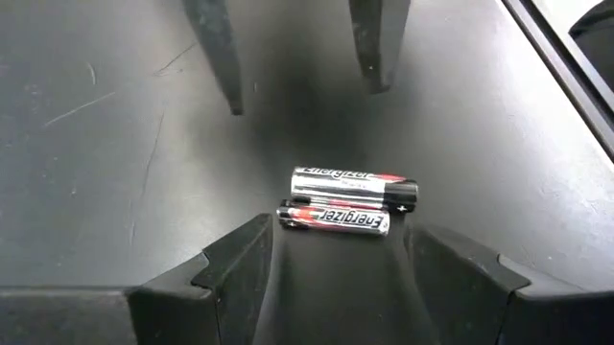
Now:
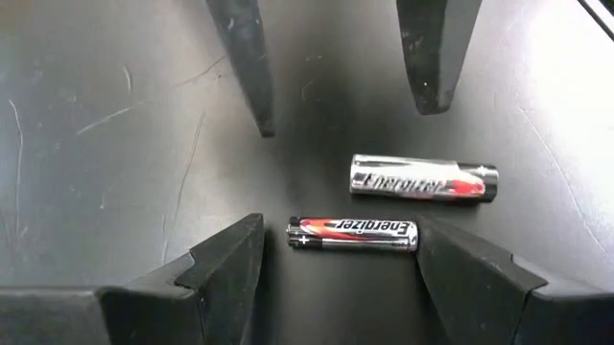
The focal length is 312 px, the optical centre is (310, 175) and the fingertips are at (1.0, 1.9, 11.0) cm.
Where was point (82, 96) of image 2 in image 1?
[47, 90]
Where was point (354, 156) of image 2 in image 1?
[295, 167]
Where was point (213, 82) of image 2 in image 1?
[175, 76]
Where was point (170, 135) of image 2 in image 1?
[135, 124]
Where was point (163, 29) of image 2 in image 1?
[127, 29]
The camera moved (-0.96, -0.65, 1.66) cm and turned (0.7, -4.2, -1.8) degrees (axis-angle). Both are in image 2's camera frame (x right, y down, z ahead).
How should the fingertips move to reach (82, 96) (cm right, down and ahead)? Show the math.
In image 1: (47, 90)
Lens distortion: small
Corrected for the turn = (47, 90) rotated by (-0.7, 4.2, 1.8) degrees = (87, 91)
Disparity in x = 87 - 82 = 5 px, too small to triangulate
Depth by eye ≈ 13.9 cm
Right of the camera ≈ -10.3 cm
Down from the camera ≈ -3.6 cm
From the fingertips = (right, down, depth) - fingertips = (-10.3, -3.6, 13.9) - (1.0, 1.9, 11.0) = (-11.3, -5.5, 2.9) cm
Is that point where the fingertips would close? no
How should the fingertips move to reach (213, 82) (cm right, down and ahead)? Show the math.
In image 1: (175, 76)
Lens distortion: small
Corrected for the turn = (175, 76) rotated by (-0.7, 4.2, 1.8) degrees = (205, 79)
Disparity in x = 205 - 213 = -8 px, too small to triangulate
Depth by eye ≈ 13.7 cm
Right of the camera = (x - centre x) * depth / focal length = (213 - 310) * 13.7 / 312 = -4.3 cm
Down from the camera = (y - centre y) * depth / focal length = (82 - 175) * 13.7 / 312 = -4.1 cm
From the fingertips = (right, down, depth) - fingertips = (-4.3, -4.1, 13.7) - (1.0, 1.9, 11.0) = (-5.3, -6.0, 2.7) cm
Is that point where the fingertips would close? no
